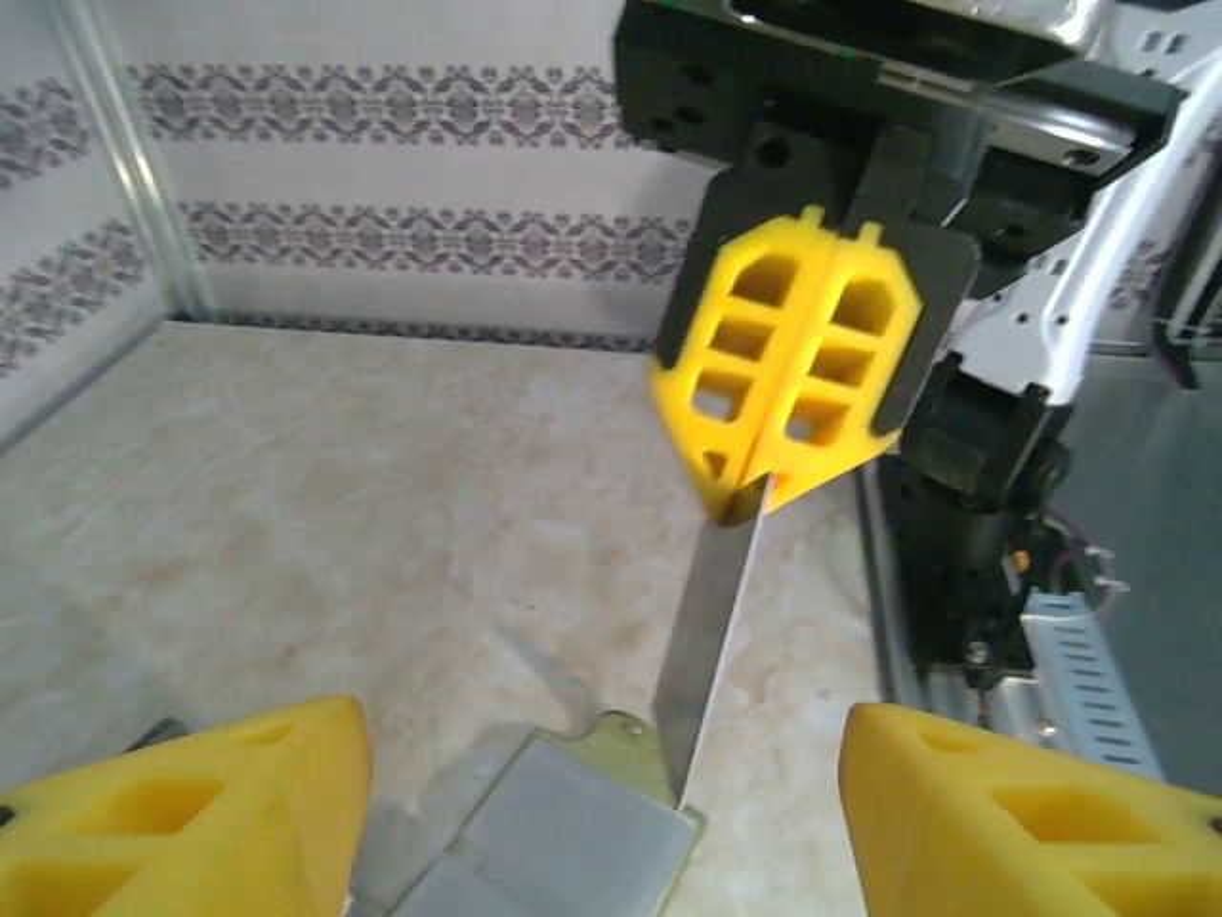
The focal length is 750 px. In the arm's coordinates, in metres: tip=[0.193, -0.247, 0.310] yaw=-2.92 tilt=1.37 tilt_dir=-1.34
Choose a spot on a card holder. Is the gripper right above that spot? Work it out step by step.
Card holder: at (554, 841)
Spot straight below the gripper: below the image
Gap right in the image ≈ -0.033 m
Gap up in the image ≈ 0.124 m
Image right, in the arm's axes = (cos(yaw), sin(yaw)) = (cos(-2.92), sin(-2.92)) = (-0.976, -0.220)
Image up, in the arm's axes = (-sin(yaw), cos(yaw)) = (0.220, -0.976)
Move = gap right × image right + gap up × image up = -0.033 × (-0.976, -0.220) + 0.124 × (0.220, -0.976) = (0.059, -0.114) m
New position = tip + move = (0.193, -0.247) + (0.059, -0.114) = (0.252, -0.361) m
Length of the move = √(0.059² + (-0.114)²) = 0.128 m
Lined up (within 0.02 m)? 0.128 ≥ 0.02, so no
